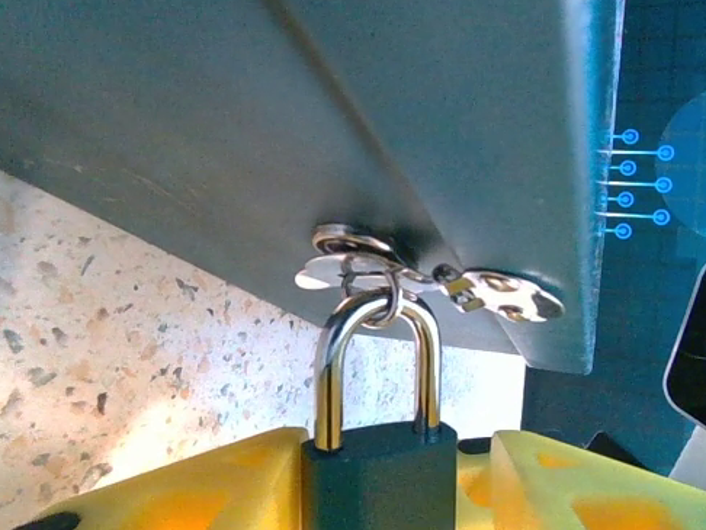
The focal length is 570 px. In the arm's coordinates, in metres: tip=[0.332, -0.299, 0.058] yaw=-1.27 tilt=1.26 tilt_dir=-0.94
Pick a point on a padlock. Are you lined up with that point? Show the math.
Padlock: at (381, 506)
Going straight down, the gripper lands at: (399, 458)
Offset right in the picture ~ -0.012 m
Offset up in the picture ~ -0.002 m
Picture right, in the arm's axes = (cos(yaw), sin(yaw)) = (cos(-1.27), sin(-1.27)) = (0.296, -0.955)
Picture up, in the arm's axes = (-sin(yaw), cos(yaw)) = (0.955, 0.296)
Move = offset right * picture right + offset up * picture up = -0.012 * (0.296, -0.955) + (-0.002) * (0.955, 0.296) = (-0.005, 0.011) m
Goal = tip + move = (0.332, -0.299) + (-0.005, 0.011) = (0.327, -0.288) m
Distance to move = sqrt((-0.005)**2 + 0.011**2) = 0.012 m
Lined up (within 0.02 m)? 0.012 < 0.02, so yes
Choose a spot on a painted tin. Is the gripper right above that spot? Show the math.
Painted tin: at (291, 77)
Going straight down, the gripper lands at: (399, 458)
Offset right in the picture ~ -0.036 m
Offset up in the picture ~ 0.055 m
Picture right, in the arm's axes = (cos(yaw), sin(yaw)) = (cos(-1.27), sin(-1.27)) = (0.296, -0.955)
Picture up, in the arm's axes = (-sin(yaw), cos(yaw)) = (0.955, 0.296)
Move = offset right * picture right + offset up * picture up = -0.036 * (0.296, -0.955) + 0.055 * (0.955, 0.296) = (0.042, 0.051) m
Goal = tip + move = (0.332, -0.299) + (0.042, 0.051) = (0.374, -0.248) m
Distance to move = sqrt(0.042**2 + 0.051**2) = 0.066 m
Lined up (within 0.02 m)? 0.066 >= 0.02, so no
